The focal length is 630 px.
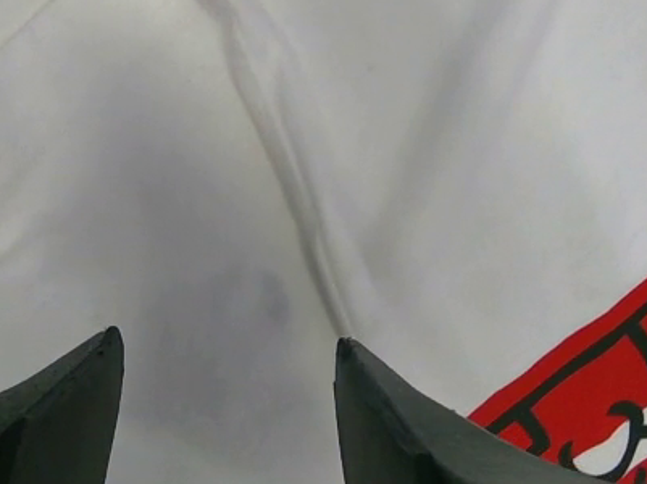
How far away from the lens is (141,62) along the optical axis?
0.573 ft

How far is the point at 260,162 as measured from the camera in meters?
0.19

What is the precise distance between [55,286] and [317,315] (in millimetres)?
86

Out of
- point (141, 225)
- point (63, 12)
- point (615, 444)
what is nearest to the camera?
point (63, 12)

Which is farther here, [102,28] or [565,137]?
[565,137]

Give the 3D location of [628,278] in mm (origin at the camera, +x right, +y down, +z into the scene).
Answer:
(118, 15, 260)

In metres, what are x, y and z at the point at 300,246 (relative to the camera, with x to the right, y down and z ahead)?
(-0.008, 0.001, 0.207)

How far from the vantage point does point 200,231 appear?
0.19 m

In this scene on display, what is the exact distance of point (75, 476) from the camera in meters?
0.10

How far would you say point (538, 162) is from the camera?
23.0cm

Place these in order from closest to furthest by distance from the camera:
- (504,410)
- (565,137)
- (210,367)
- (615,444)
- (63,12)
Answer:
(63,12) → (210,367) → (565,137) → (504,410) → (615,444)

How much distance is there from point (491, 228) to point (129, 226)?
0.12m

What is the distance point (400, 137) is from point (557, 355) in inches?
4.52

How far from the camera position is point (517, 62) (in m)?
0.22

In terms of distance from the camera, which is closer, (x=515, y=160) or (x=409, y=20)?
(x=409, y=20)

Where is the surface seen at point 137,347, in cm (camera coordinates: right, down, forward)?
(-5.9, 3.4, 19.6)

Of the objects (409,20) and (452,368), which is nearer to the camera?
(409,20)

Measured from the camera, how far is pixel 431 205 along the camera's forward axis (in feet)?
0.72

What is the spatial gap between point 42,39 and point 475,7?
0.426 ft

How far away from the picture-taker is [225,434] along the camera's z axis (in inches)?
8.50

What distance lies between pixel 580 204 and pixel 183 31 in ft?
0.51

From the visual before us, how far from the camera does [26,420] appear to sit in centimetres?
8.6

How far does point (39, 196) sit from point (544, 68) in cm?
16.7
